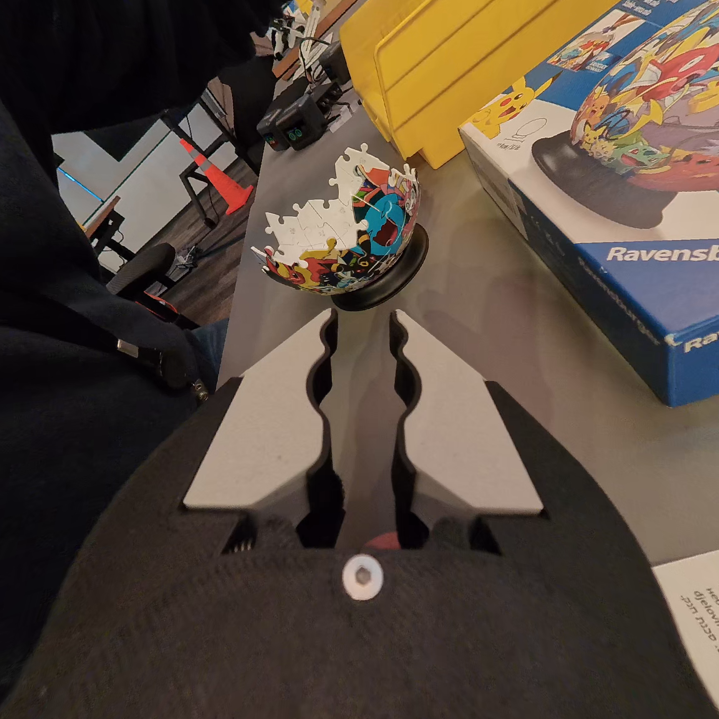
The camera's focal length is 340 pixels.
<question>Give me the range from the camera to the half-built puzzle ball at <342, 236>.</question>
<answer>Approximately 7.3 in.</answer>
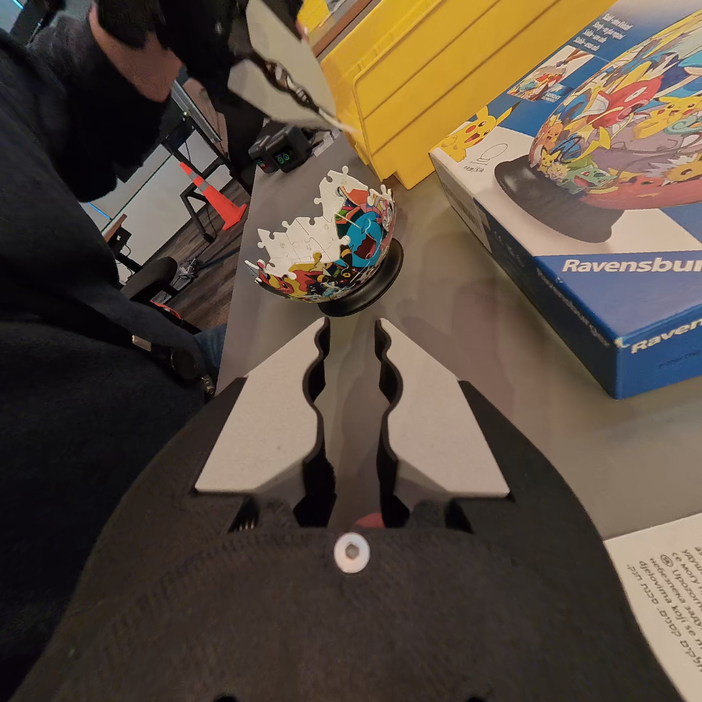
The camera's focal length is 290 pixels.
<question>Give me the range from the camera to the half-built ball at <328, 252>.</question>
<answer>Approximately 7.1 in.</answer>
